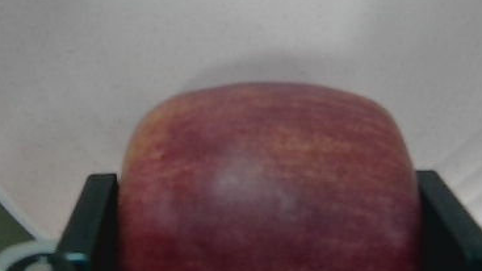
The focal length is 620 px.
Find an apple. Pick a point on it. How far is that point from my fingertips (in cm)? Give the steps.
Where the fingertips would meet: at (261, 202), depth ≈ 15.9 cm
Apple: at (272, 216), depth ≈ 12.3 cm
Ahead = object depth - fingertip depth = 12.3 - 15.9 = -3.6 cm
Right of the fingertips ≈ 0.0 cm
Down from the fingertips ≈ -0.6 cm
Straight-line distance = √(ahead² + right² + down²) = √((-3.6)² + 0.0² + (-0.6)²) = 3.6 cm
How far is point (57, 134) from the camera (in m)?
0.171
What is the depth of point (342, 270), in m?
0.122
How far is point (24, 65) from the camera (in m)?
0.167
